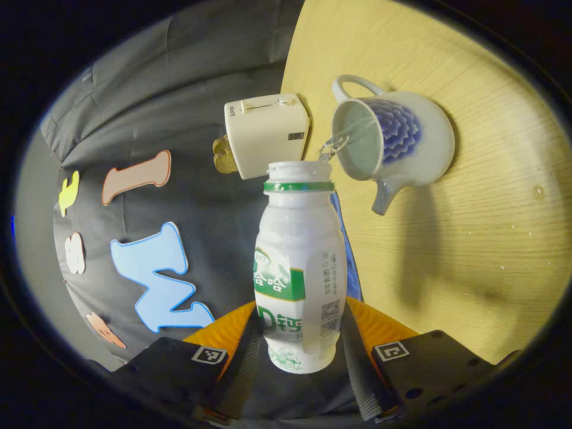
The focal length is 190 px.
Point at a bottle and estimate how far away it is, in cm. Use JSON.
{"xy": [298, 261], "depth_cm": 8.9}
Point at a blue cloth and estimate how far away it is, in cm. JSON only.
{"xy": [354, 285], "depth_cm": 32.4}
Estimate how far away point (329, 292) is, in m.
0.097
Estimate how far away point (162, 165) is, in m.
0.455
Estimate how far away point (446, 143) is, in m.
0.101
